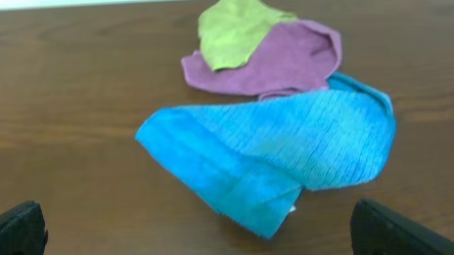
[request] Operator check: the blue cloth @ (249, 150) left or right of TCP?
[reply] Right, I think.
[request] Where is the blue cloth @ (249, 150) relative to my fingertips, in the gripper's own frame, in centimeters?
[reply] Go 6.1 cm to the right, 11.8 cm down and 23.1 cm forward.
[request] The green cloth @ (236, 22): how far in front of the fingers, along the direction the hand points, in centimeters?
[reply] Something like 42.8 cm.
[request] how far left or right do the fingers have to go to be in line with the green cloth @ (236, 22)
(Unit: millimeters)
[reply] My estimate is 64 mm to the right.
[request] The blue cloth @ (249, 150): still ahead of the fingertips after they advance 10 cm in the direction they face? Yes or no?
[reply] yes
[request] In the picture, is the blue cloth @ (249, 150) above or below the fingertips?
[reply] In the picture, the blue cloth @ (249, 150) is above the fingertips.
